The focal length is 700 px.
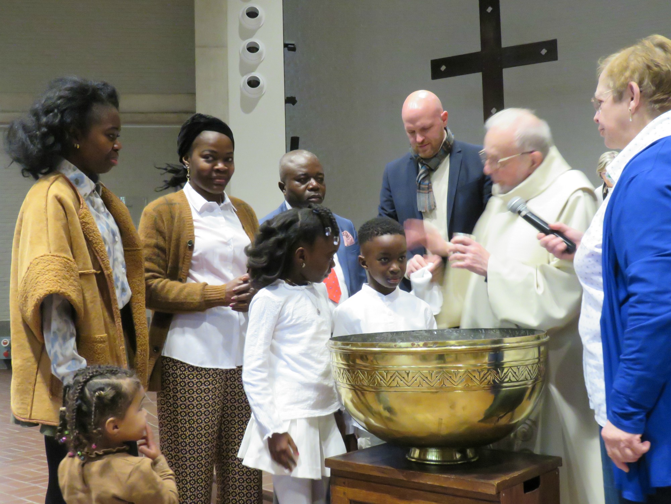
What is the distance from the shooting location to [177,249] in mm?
2629

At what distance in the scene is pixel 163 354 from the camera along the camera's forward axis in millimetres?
2568

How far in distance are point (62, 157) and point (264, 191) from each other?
4.12m

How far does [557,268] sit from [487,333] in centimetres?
28

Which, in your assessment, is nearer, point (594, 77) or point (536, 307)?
point (536, 307)

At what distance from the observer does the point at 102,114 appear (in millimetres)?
2119

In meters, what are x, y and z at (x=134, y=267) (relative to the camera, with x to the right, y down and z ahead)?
(-0.66, 0.05, 2.29)

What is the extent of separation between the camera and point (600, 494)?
6.53 feet

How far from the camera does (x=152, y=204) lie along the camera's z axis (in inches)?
105

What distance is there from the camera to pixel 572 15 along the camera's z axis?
6.98 metres

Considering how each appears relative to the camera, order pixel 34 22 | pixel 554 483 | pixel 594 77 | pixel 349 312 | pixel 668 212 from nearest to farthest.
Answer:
pixel 668 212 < pixel 554 483 < pixel 349 312 < pixel 594 77 < pixel 34 22

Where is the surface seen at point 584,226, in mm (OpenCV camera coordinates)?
(750, -76, 2111)

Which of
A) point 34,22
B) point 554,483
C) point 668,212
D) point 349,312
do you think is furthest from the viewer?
point 34,22

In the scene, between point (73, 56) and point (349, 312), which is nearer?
point (349, 312)

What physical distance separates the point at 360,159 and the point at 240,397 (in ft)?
17.6

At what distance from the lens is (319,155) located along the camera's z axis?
25.1ft

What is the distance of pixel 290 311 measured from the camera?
226cm

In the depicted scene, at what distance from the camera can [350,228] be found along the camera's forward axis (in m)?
3.17

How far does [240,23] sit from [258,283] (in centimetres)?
453

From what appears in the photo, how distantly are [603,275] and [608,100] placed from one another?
43 centimetres

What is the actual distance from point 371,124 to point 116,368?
6.20 meters

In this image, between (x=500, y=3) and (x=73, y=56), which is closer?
(x=500, y=3)

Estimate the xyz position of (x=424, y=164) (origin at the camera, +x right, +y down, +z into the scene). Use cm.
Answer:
(38, -37, 299)
